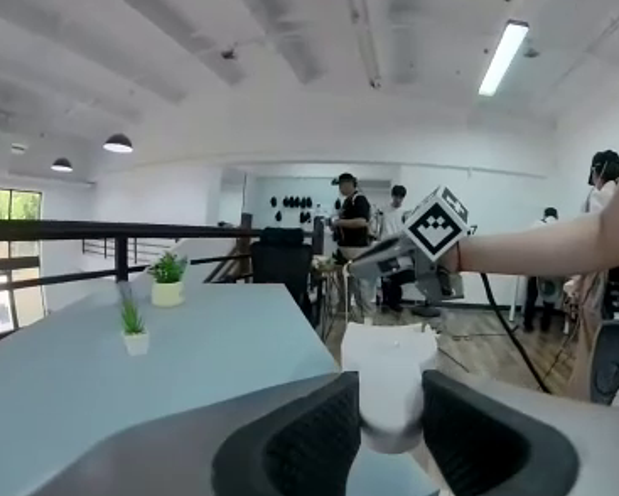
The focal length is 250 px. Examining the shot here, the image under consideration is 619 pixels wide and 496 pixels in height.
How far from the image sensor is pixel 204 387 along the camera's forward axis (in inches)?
16.62

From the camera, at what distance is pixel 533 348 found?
6.028ft

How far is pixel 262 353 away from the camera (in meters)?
0.565

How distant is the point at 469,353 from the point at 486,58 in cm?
362.9

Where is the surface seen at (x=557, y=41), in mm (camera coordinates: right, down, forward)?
(2380, -2286, 1400)

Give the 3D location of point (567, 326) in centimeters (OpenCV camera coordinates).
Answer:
(302.2, 99.1, 197.6)

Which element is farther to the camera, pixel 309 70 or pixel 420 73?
pixel 309 70

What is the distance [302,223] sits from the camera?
19.801ft

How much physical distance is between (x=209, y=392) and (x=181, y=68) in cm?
541.7

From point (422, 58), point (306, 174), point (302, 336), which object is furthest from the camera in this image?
point (306, 174)

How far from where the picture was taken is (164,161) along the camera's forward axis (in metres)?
5.203

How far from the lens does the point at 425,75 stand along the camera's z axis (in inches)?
124.16

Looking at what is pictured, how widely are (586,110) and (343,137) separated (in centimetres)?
363.9

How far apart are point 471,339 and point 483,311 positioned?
4.362ft

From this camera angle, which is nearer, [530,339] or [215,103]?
[530,339]

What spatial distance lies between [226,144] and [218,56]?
152.0 centimetres

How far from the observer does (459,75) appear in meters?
2.857

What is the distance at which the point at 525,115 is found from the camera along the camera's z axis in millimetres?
2824

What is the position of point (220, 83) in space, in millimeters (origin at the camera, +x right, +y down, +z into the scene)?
(-1847, -3071, 4539)

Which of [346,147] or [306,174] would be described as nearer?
[346,147]

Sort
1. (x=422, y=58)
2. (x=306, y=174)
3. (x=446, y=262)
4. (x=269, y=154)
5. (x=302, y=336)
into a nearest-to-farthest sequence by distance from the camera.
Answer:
(x=446, y=262), (x=302, y=336), (x=422, y=58), (x=269, y=154), (x=306, y=174)

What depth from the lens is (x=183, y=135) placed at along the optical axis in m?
5.044

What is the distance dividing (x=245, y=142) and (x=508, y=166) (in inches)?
174.57
